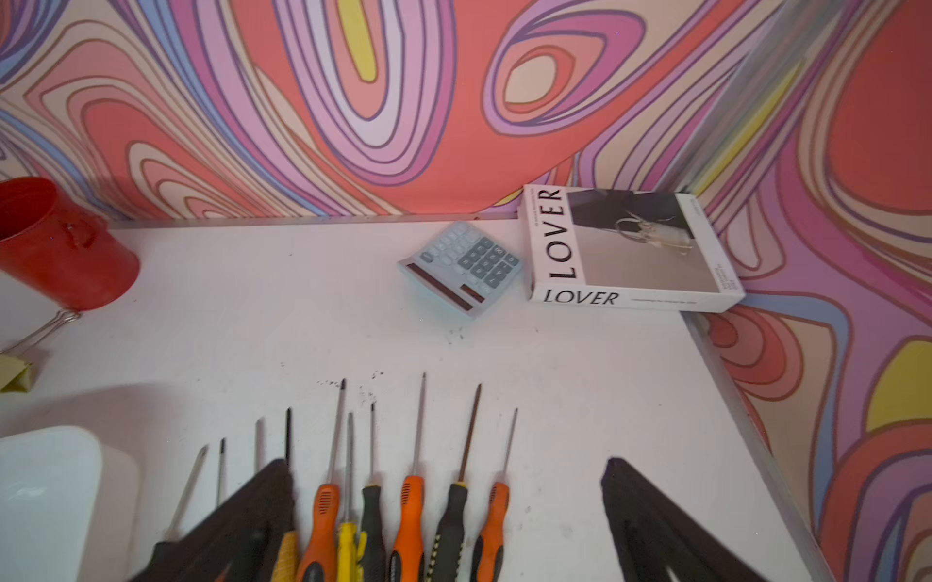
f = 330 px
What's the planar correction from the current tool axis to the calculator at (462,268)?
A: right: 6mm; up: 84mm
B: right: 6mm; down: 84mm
B
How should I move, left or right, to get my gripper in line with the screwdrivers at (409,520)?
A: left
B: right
A
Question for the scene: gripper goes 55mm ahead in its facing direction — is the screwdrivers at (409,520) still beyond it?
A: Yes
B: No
A
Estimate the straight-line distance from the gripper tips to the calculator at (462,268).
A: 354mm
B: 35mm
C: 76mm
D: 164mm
A
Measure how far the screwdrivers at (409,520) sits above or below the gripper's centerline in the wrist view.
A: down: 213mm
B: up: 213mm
A
